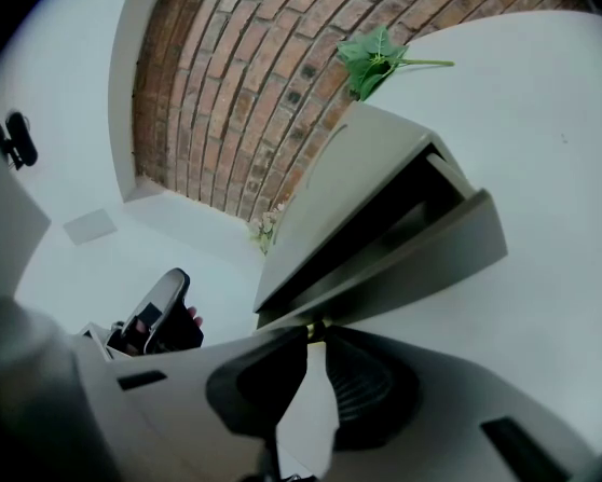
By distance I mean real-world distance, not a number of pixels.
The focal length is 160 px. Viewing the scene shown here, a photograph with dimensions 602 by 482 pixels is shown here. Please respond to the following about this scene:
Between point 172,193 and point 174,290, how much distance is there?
2.180ft

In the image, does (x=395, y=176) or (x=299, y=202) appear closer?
(x=395, y=176)

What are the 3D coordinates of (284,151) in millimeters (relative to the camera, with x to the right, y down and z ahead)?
(-54, -274, 467)

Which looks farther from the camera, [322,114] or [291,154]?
[291,154]

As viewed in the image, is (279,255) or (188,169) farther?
(188,169)

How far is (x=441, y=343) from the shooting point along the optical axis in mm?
53

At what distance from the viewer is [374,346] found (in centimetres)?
6.9

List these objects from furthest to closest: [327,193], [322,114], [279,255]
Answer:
1. [322,114]
2. [279,255]
3. [327,193]

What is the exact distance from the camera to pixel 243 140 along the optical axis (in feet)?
1.48

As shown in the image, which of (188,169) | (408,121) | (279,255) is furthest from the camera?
(188,169)

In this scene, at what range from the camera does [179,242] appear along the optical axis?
536mm

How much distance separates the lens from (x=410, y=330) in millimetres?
71

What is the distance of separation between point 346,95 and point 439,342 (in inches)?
19.98

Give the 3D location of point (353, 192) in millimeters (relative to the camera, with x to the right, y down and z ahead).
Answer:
(29, -27, 85)

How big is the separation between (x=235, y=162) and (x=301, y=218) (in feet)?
1.58

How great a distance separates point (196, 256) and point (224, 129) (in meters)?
0.45

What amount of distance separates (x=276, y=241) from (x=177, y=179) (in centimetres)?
63.6

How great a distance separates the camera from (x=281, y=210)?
53.4 cm

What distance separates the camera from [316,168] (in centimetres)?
17.8

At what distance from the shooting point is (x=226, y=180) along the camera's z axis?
560 millimetres

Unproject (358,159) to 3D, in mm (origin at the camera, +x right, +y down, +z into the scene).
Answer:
(32, -47, 84)

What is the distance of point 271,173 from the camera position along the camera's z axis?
52.4 cm

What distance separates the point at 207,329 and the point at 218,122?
0.69 metres
